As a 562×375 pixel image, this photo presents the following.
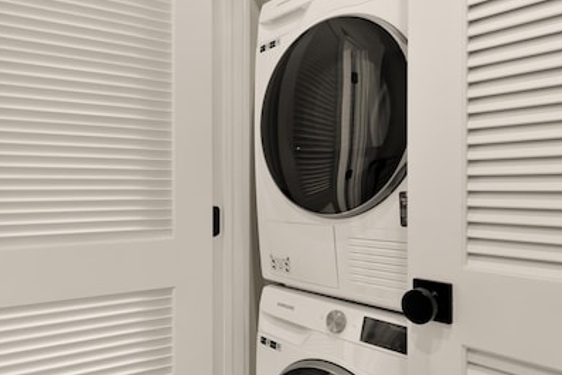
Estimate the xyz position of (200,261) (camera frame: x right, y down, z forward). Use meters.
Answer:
(-0.22, 0.21, 1.34)

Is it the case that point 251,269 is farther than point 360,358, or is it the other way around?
point 251,269

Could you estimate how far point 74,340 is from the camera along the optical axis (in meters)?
1.16

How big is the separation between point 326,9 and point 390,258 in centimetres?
62

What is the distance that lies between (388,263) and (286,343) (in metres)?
0.39

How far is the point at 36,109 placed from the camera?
3.66ft

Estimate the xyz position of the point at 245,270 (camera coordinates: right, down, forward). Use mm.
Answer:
(-108, 258, 1481)

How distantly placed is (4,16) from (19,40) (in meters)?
0.05

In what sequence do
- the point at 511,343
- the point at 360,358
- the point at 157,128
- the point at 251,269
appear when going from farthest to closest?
the point at 251,269, the point at 157,128, the point at 360,358, the point at 511,343

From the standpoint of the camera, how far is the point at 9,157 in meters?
1.09

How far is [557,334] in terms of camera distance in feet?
2.25

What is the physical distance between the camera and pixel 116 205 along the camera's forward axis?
1.22 meters

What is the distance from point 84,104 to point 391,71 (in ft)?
2.38

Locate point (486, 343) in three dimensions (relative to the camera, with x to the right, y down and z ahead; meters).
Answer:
(0.33, 0.25, 0.77)

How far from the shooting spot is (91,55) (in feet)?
3.90

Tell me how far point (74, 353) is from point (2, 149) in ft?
1.65

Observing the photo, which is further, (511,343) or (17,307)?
(17,307)

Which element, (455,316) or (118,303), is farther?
(118,303)

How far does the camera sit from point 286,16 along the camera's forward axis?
133 centimetres

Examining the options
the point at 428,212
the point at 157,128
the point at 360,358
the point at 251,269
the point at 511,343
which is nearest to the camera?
the point at 511,343

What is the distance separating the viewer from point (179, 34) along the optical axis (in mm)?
1311

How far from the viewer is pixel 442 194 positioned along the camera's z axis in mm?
852

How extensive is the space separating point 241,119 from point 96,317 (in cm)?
68
